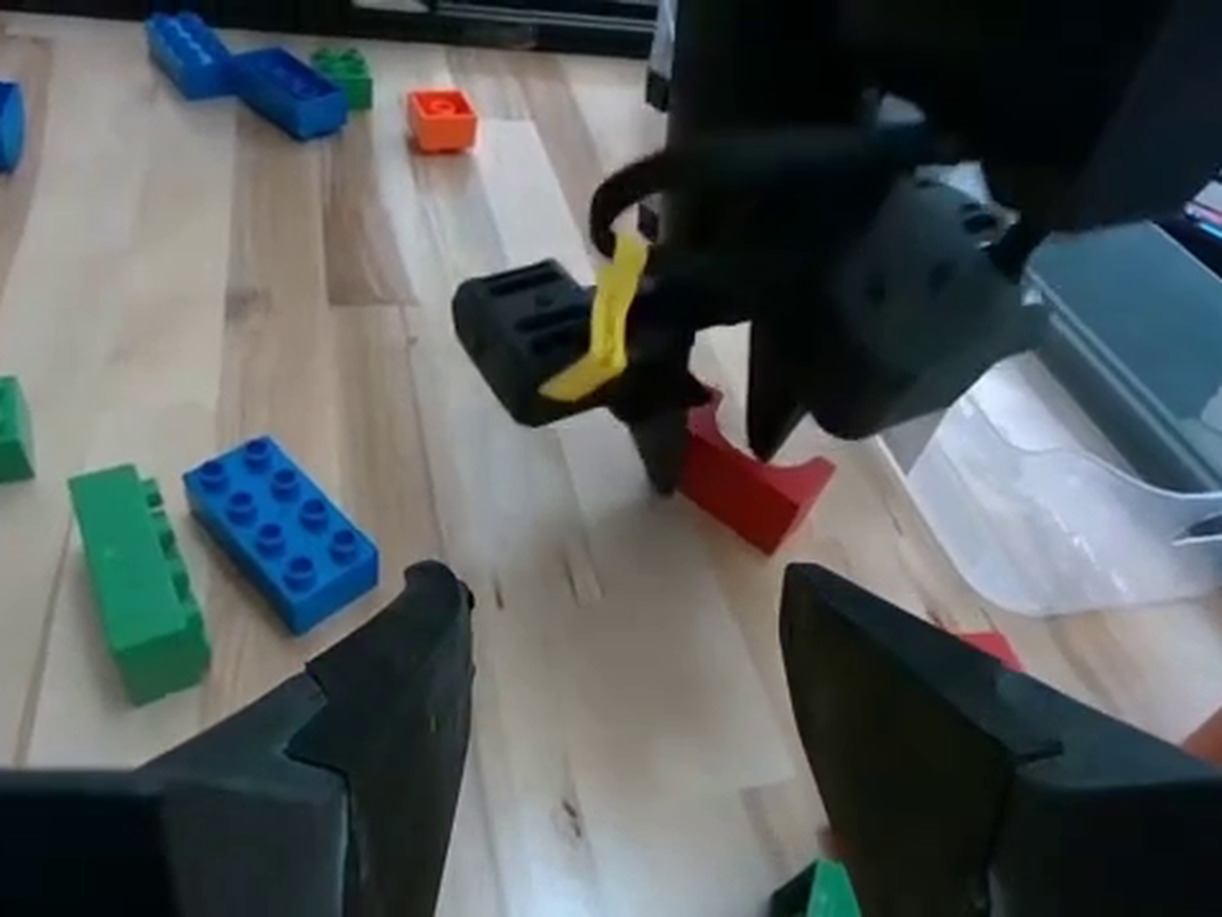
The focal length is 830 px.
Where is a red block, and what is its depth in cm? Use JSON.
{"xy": [754, 495], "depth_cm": 30.3}
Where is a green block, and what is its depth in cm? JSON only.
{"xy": [151, 612], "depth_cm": 22.4}
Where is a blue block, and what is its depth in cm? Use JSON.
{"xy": [273, 523], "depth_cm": 25.9}
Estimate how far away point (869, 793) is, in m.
0.082
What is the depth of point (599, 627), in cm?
27.9
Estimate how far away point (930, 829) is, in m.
0.071
